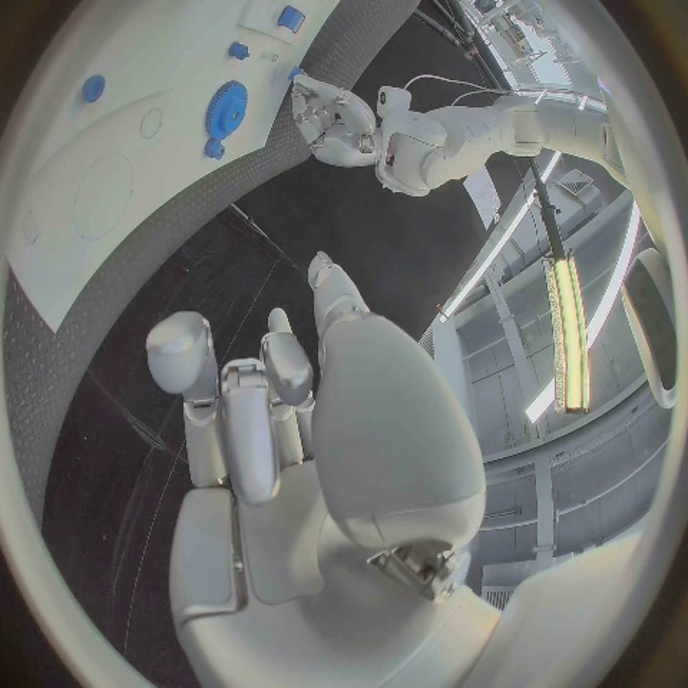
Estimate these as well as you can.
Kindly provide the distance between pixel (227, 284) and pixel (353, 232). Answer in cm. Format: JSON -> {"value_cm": 67.2}
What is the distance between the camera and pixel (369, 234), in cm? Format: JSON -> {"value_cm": 99.2}
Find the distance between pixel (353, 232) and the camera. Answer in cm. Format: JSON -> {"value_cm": 98.6}
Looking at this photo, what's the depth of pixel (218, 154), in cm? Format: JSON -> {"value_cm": 17.1}
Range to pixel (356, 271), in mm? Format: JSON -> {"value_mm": 1085}
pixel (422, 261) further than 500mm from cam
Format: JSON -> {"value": true}
